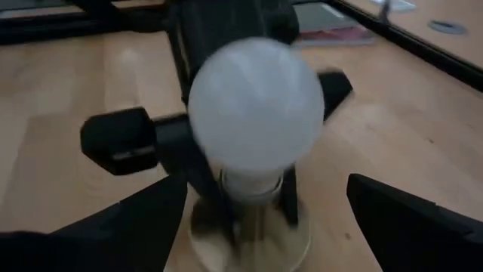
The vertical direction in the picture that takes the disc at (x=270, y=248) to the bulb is up.
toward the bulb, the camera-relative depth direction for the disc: closer
